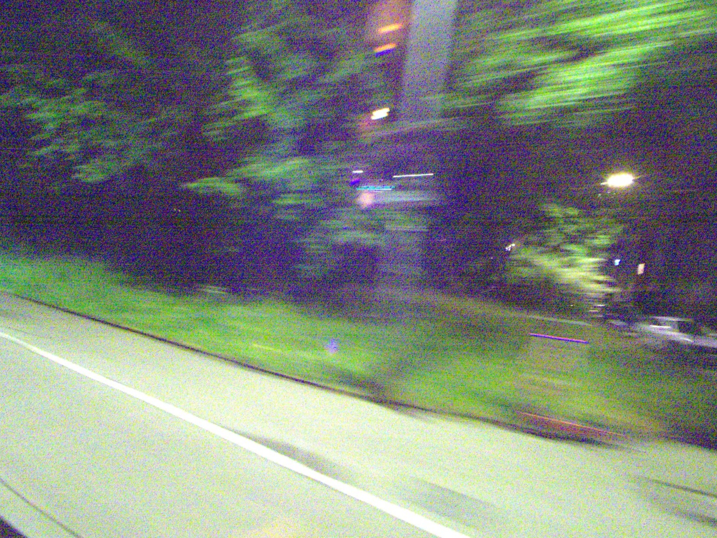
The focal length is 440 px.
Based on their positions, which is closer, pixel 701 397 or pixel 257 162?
pixel 701 397

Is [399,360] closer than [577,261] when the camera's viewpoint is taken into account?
Yes

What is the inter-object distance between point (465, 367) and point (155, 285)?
8.11 m

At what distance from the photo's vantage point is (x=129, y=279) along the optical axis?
11433mm

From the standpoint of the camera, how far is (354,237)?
8.59 m

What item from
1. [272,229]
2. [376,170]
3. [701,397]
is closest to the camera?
[376,170]

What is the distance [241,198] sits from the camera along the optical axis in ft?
30.4

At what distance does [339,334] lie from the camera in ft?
26.6

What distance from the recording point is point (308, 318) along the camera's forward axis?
917 cm

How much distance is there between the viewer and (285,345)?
21.9ft

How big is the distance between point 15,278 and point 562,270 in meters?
17.6

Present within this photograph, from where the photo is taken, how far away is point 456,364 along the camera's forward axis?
6.31m

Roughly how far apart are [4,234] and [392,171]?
1744cm

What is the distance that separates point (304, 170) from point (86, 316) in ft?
16.7

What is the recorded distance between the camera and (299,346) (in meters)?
6.87

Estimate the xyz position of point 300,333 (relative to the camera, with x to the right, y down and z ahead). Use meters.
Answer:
(-1.01, 1.09, 7.65)

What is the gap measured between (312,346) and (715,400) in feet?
19.0

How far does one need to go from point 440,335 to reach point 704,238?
4.61m

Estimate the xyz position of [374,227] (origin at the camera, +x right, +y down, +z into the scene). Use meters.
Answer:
(0.31, -0.79, 8.79)

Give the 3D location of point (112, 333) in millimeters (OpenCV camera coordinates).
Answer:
(-3989, 1006, 6924)

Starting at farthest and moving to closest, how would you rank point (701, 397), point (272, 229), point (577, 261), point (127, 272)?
point (577, 261)
point (127, 272)
point (272, 229)
point (701, 397)

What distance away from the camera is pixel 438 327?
9.60 metres

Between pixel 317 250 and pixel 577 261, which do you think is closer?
pixel 317 250
